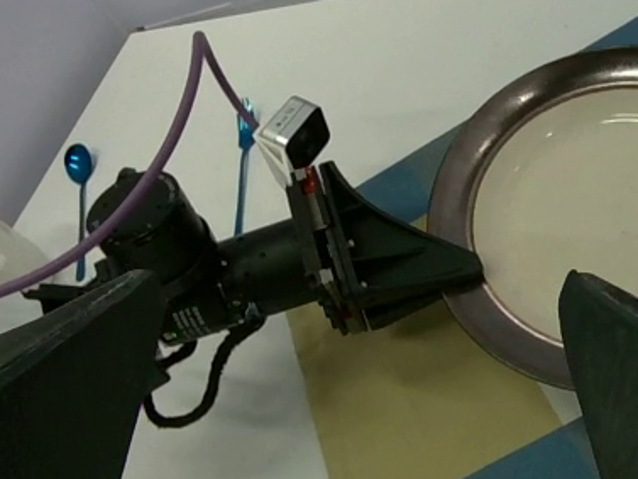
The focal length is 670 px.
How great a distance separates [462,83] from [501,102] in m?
0.139

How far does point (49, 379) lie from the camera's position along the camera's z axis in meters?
0.102

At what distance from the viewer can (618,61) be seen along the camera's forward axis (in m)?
0.426

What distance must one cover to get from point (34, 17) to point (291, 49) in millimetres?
397

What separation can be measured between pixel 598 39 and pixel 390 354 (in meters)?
0.311

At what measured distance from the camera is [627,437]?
0.362 feet

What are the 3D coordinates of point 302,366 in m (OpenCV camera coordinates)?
(-0.012, 0.096, 0.522)

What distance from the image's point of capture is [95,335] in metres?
0.118

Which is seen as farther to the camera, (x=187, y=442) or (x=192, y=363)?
(x=192, y=363)

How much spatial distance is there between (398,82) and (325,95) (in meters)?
0.084

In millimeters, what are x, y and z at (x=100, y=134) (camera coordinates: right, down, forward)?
(-283, -138, 876)

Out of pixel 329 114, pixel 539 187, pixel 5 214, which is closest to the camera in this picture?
pixel 539 187

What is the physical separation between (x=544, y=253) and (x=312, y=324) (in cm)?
19.9

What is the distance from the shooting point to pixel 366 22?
27.87 inches

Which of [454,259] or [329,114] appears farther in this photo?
[329,114]

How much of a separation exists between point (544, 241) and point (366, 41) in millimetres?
357

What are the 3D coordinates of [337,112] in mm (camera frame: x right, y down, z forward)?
(19, -127, 657)

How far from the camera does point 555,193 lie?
0.429 m

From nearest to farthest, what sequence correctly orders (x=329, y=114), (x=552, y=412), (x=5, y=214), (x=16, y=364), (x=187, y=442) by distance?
(x=16, y=364)
(x=552, y=412)
(x=187, y=442)
(x=329, y=114)
(x=5, y=214)

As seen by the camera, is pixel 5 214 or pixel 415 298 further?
pixel 5 214

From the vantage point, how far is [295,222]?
418 mm

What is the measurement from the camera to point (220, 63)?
818 mm

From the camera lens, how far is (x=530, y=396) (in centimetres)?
41.8
